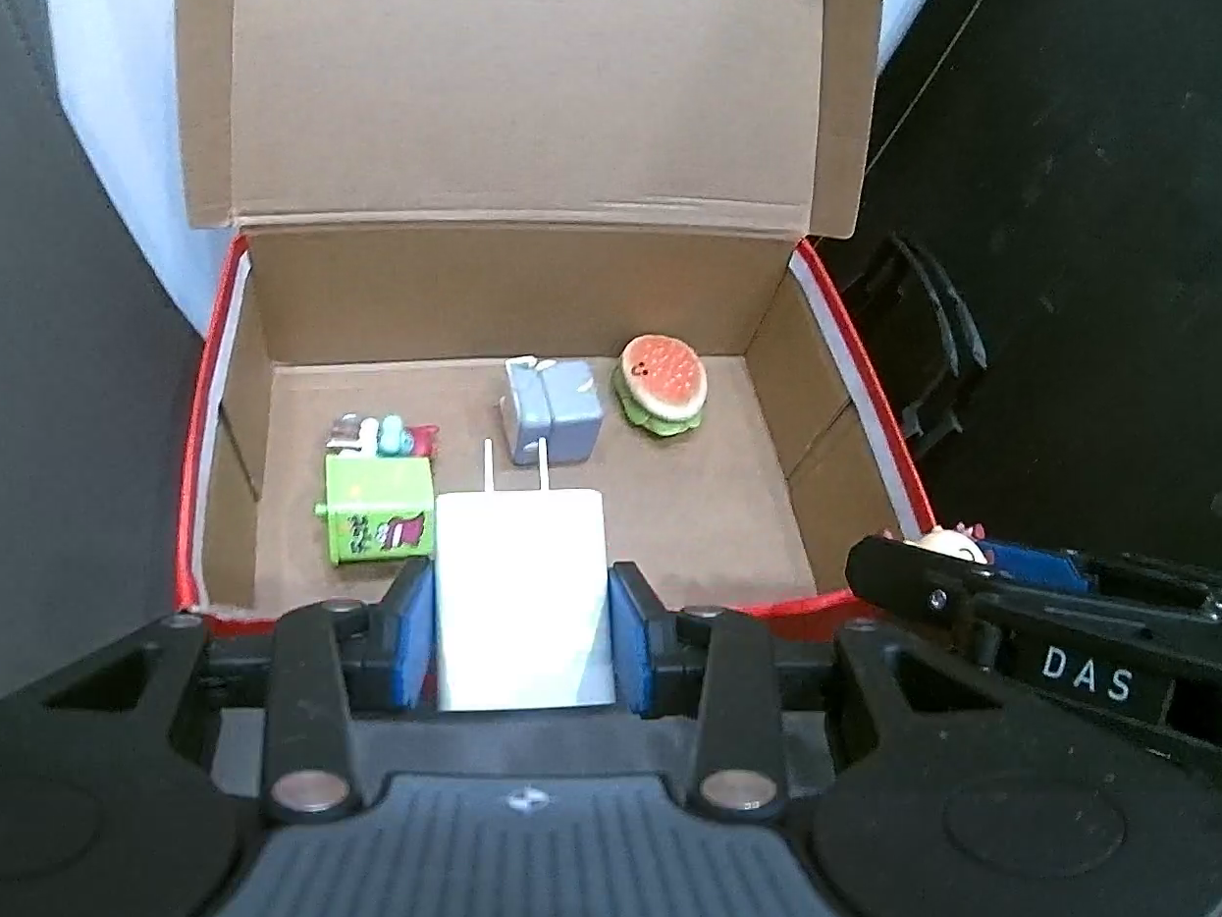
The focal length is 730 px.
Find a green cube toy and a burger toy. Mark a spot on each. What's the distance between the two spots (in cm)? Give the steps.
Green cube toy: pixel (377, 518), depth ≈ 32.7 cm
Burger toy: pixel (662, 386), depth ≈ 41.2 cm
Difference in the image plane ≈ 15.9 cm
Depth difference = 41.2 − 32.7 = 8.5 cm
Straight-line distance = √(difference in the image plane² + depth difference²) = √(15.9² + 8.5²) = 18.0 cm
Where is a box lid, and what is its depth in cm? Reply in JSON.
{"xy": [534, 42], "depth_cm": 32.7}
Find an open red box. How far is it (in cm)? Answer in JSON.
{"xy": [210, 435], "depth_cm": 28.7}
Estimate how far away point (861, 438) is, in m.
0.347
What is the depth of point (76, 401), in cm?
26.2
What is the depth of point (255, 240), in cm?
34.8
